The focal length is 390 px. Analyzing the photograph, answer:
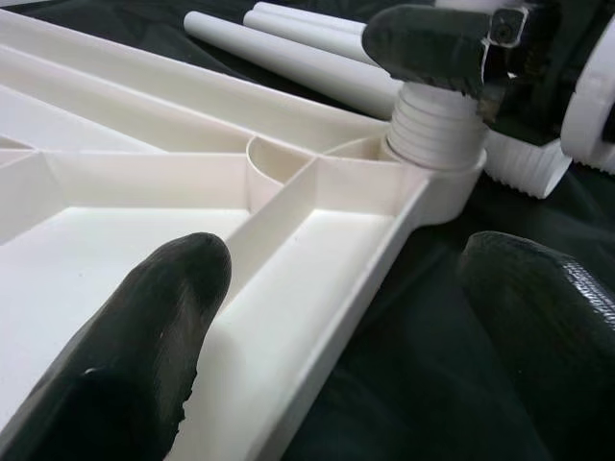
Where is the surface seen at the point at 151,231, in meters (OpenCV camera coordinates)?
(-0.069, 0.000, 0.168)

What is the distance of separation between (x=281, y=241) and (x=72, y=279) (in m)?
0.08

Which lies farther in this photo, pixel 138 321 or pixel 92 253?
pixel 92 253

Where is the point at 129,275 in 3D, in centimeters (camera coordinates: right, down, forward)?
(-3.4, 0.8, 7.3)

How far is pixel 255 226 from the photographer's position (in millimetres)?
144

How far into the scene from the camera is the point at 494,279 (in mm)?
85

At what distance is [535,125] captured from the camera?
12.7 centimetres

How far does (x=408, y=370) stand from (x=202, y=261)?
0.269 ft

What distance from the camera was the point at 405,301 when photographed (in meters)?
0.15

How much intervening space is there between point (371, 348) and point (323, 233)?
0.05m

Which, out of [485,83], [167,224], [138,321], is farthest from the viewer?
[167,224]

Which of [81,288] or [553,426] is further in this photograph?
[81,288]

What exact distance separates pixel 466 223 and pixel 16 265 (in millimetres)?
198

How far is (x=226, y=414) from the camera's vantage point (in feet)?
0.33

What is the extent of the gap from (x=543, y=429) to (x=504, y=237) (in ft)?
0.13

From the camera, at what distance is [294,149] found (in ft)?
0.61

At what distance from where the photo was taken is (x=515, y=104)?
0.410ft

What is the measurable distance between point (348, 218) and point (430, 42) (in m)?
0.08

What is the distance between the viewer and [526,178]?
19.8cm

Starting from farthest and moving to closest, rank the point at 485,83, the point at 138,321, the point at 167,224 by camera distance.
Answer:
the point at 167,224
the point at 485,83
the point at 138,321

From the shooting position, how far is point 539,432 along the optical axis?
0.07m

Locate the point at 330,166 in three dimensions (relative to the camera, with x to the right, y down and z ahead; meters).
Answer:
(0.008, -0.028, 0.171)
